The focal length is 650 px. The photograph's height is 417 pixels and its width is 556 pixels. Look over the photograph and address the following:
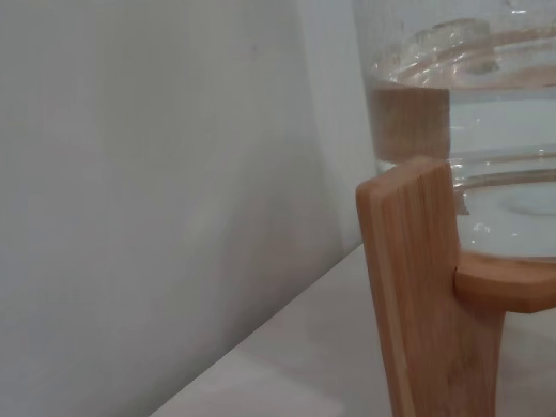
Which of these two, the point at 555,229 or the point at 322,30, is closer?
the point at 555,229

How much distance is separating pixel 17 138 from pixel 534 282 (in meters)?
0.215

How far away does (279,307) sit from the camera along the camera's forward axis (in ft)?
1.410

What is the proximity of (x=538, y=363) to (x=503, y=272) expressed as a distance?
13.1cm

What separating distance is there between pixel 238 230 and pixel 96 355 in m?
0.108

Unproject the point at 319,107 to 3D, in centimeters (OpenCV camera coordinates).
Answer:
(2.7, -6.7, 42.8)

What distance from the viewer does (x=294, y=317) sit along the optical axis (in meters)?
0.404

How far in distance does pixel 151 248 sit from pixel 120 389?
0.246 ft

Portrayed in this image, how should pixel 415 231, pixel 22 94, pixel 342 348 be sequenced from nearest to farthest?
1. pixel 415 231
2. pixel 22 94
3. pixel 342 348

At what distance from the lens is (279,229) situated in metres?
0.418

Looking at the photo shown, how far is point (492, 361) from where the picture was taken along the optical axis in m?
0.255

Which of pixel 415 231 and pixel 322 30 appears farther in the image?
pixel 322 30

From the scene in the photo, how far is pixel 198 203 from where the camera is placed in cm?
36.5

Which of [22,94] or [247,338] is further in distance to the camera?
[247,338]

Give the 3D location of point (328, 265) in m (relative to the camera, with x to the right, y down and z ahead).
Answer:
(0.036, 0.041, 0.462)

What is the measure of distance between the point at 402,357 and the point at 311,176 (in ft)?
0.720

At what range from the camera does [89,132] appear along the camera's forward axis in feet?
1.013

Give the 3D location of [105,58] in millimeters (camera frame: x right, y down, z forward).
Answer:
(-81, -71, 309)

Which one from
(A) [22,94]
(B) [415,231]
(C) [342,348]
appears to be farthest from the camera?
(C) [342,348]

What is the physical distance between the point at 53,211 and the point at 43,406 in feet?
0.307

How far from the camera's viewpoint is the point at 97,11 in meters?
0.302

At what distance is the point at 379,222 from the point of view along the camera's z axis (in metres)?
0.208

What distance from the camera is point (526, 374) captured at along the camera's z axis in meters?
0.321
